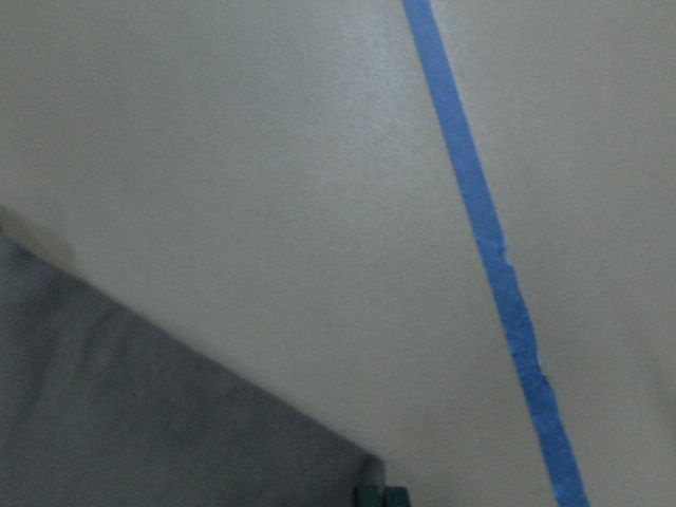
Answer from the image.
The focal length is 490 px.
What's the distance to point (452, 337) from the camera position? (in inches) 6.8
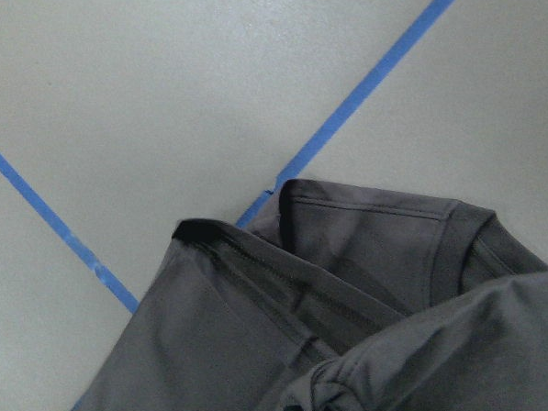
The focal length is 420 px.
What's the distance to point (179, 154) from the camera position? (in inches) 11.5
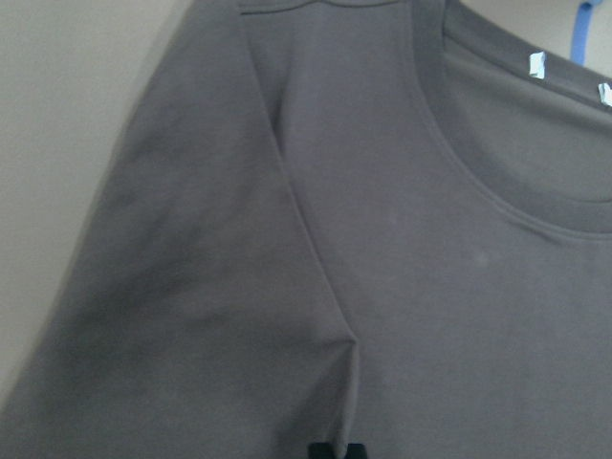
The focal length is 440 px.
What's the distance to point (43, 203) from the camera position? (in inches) 6.8
